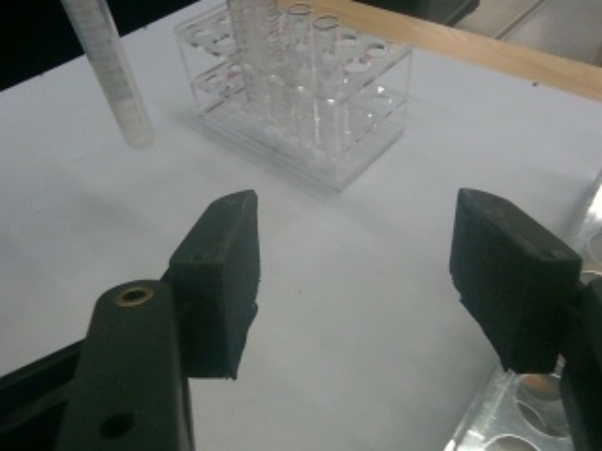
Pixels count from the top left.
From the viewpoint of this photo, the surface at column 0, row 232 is 28.5 centimeters away.
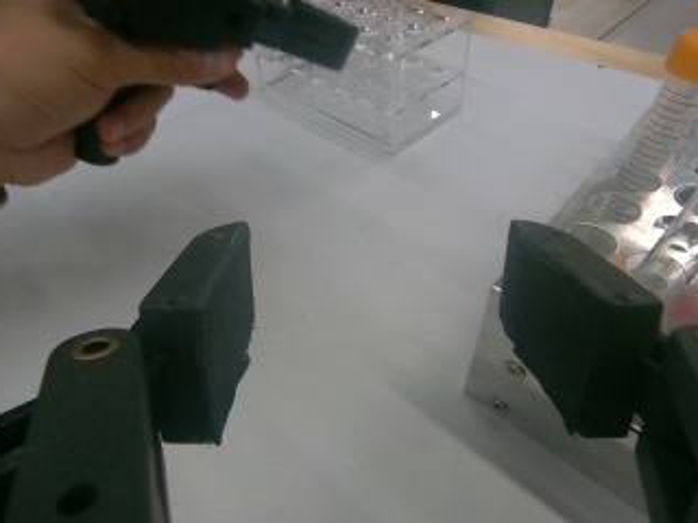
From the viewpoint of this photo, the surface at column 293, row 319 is 24.3 centimeters away.
